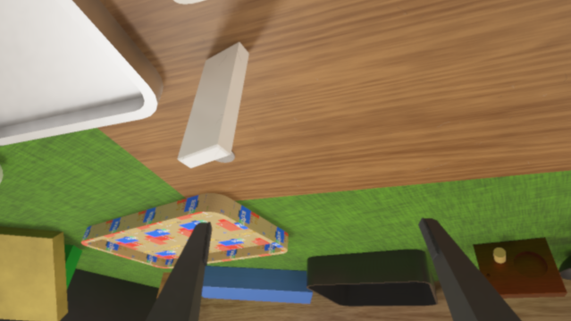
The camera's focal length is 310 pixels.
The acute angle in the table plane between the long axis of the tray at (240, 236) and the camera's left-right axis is 33 degrees.
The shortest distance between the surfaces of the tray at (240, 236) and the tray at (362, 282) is 96 millimeters.
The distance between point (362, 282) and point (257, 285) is 217 millimeters.
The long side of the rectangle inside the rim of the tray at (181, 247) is 260 millimeters.
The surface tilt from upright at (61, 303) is 1 degree.
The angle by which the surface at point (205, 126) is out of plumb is 0 degrees.
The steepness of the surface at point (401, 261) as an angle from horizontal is 90 degrees.
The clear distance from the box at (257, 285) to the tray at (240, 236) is 61 millimeters.
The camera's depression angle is 33 degrees.
